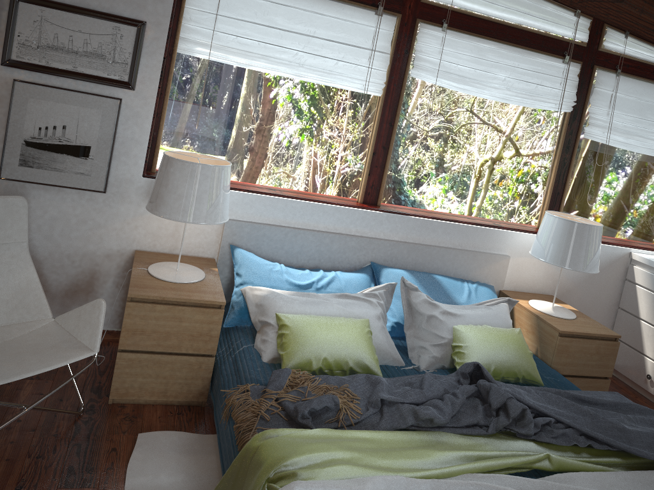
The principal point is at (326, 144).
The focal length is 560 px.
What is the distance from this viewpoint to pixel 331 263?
329 centimetres

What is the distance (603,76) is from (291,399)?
3.03 metres

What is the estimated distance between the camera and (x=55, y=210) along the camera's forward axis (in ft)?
9.43

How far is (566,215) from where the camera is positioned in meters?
3.56

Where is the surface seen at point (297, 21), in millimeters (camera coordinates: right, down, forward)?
(-167, -707, 3208)

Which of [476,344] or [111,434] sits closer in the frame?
[111,434]

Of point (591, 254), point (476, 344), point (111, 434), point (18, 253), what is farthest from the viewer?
point (591, 254)

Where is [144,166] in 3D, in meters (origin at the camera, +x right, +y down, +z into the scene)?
(-0.98, 0.12, 2.99)

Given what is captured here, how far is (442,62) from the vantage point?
11.4 feet

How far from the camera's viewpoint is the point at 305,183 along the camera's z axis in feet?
11.1

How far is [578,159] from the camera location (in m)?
3.90

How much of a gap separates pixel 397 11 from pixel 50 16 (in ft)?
6.26

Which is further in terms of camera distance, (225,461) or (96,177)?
(96,177)

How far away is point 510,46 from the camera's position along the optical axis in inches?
142

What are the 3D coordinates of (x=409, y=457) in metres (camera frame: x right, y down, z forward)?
(0.28, 1.06, 1.88)

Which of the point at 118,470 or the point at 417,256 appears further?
the point at 417,256

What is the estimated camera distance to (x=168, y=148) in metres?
3.13

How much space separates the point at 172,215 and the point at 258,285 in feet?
2.05

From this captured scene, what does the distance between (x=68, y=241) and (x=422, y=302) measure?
1.89 meters

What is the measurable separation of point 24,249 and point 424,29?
247cm

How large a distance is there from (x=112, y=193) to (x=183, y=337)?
897mm

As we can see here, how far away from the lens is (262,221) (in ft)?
10.4

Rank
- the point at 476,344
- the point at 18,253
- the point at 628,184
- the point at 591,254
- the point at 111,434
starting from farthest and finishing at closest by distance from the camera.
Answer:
1. the point at 628,184
2. the point at 591,254
3. the point at 476,344
4. the point at 18,253
5. the point at 111,434
